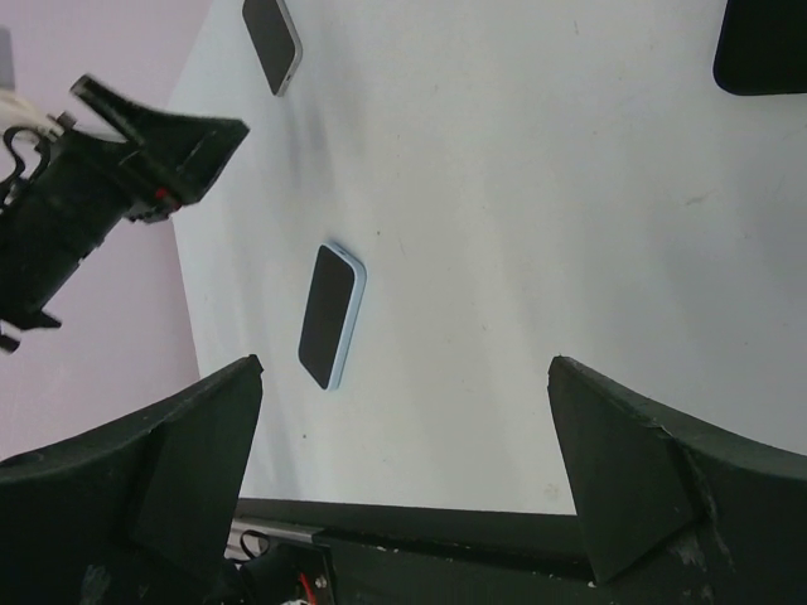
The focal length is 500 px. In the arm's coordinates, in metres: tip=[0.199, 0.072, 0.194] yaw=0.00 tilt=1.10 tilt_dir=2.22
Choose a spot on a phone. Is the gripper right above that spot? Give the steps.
Phone: at (341, 276)
Spot straight below the gripper: (665, 313)
Error right in the image ≈ -0.303 m
Error up in the image ≈ 0.013 m
Image right, in the arm's axes = (cos(yaw), sin(yaw)) = (cos(0.00), sin(0.00)) = (1.000, 0.000)
Image up, in the arm's axes = (-sin(yaw), cos(yaw)) = (0.000, 1.000)
Move = error right × image right + error up × image up = -0.303 × (1.000, 0.000) + 0.013 × (0.000, 1.000) = (-0.303, 0.013) m
Target = tip + move = (0.199, 0.072) + (-0.303, 0.013) = (-0.104, 0.085) m
Length of the move = √((-0.303)² + 0.013²) = 0.303 m
Lined up (within 0.02 m)? 0.303 ≥ 0.02, so no
